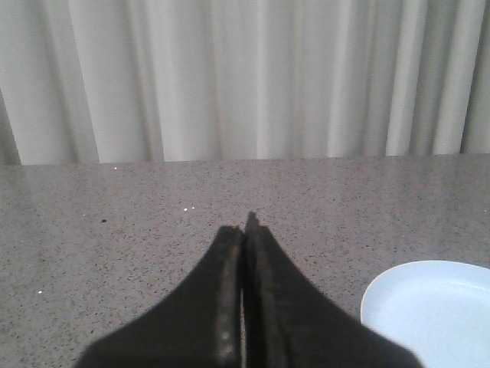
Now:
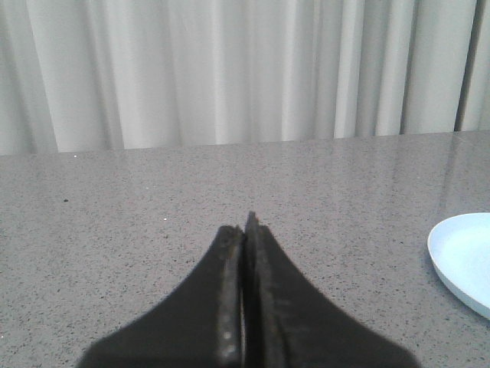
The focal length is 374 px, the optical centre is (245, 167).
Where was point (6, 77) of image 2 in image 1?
[51, 87]
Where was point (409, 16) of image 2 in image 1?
[477, 24]
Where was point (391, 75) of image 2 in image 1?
[453, 88]
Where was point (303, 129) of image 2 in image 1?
[351, 144]
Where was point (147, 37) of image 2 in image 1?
[189, 48]
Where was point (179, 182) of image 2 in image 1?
[218, 202]
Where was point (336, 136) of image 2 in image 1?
[388, 154]
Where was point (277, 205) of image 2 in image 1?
[323, 236]
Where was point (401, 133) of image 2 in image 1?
[462, 153]
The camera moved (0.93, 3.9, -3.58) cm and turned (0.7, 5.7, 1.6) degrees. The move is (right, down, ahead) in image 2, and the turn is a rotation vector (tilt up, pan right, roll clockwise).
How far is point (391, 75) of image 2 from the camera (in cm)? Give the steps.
Same point in image 1: (453, 88)
Lens distortion: small
Without the rotation = (453, 88) rotated by (-0.7, -5.7, -1.6) degrees = (404, 91)
Shift in y = 91 - 75 = 16 px
Pixels from centre = 91 - 167 = -76 px
Depth = (focal length * move down - pixels from centre * move ahead) / shift = (374 * 3.9 - (-76) * (-3.58)) / 16 = (1458.6 - 272.08) / 16 = 1186.52 / 16 = 74.2 cm
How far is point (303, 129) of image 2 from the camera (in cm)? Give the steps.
Same point in image 1: (351, 144)
Lens distortion: small
Without the rotation = (351, 144) rotated by (-0.7, -5.7, -1.6) degrees = (311, 147)
Shift in y = 147 - 129 = 18 px
Pixels from centre = 147 - 167 = -20 px
Depth = (focal length * move down - pixels from centre * move ahead) / shift = (374 * 3.9 - (-20) * (-3.58)) / 18 = (1458.6 - 71.6) / 18 = 1387 / 18 = 77.1 cm
